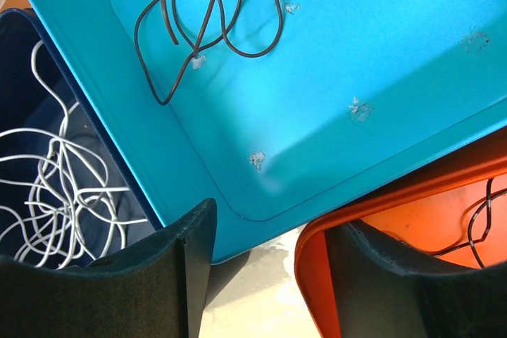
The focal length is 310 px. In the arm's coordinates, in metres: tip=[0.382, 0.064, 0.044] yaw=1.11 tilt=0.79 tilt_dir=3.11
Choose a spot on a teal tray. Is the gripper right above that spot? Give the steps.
Teal tray: pixel (391, 79)
Going straight down, the gripper lands at: (280, 198)
Error right in the image: about 0.051 m
Error up in the image: about 0.060 m
Image right, in the arm's axes = (cos(yaw), sin(yaw)) = (cos(1.11), sin(1.11)) = (0.445, 0.896)
Image up, in the arm's axes = (-sin(yaw), cos(yaw)) = (-0.896, 0.445)
Move = error right * image right + error up * image up = 0.051 * (0.445, 0.896) + 0.060 * (-0.896, 0.445) = (-0.031, 0.072) m
Goal = tip + move = (0.382, 0.064) + (-0.031, 0.072) = (0.351, 0.136) m
Distance to move = sqrt((-0.031)^2 + 0.072^2) = 0.078 m
Lined up (within 0.02 m)? 0.078 >= 0.02, so no
